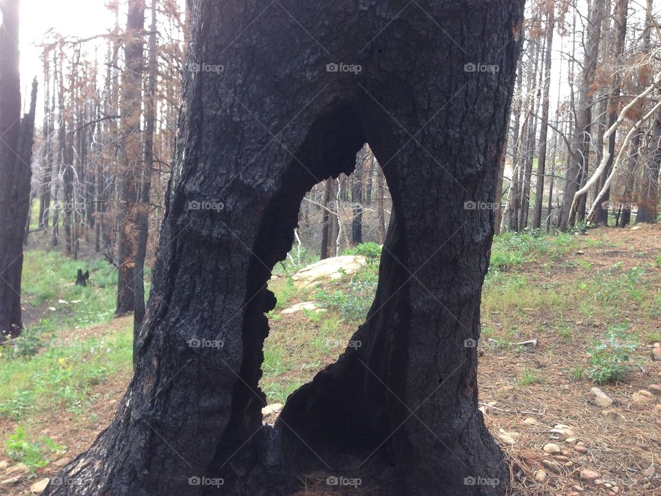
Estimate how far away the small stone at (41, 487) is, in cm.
309.6
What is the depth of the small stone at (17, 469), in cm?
337.3
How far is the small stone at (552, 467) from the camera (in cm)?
305.5
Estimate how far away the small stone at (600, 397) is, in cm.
403.9
